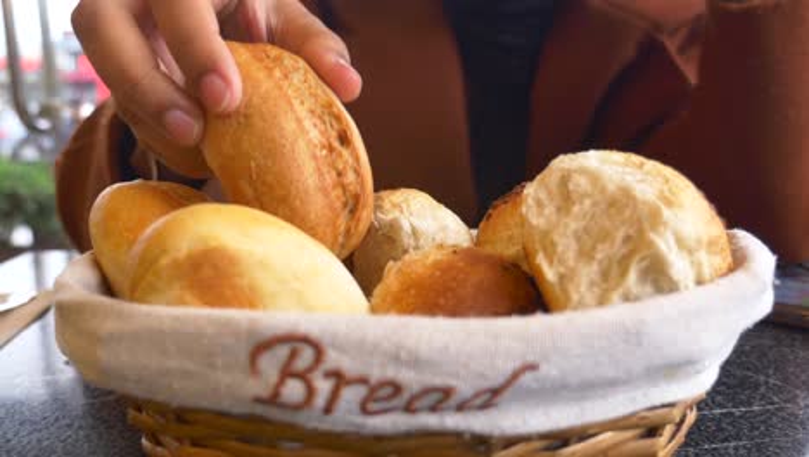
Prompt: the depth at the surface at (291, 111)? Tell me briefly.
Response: I'd say 50.7 centimeters.

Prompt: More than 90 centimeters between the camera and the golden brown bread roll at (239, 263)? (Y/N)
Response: N

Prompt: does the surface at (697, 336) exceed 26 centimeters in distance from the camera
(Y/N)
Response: Y

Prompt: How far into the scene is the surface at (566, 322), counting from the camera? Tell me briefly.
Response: Roughly 38.8 centimeters.

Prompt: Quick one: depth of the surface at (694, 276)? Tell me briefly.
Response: Approximately 43.9 centimeters.

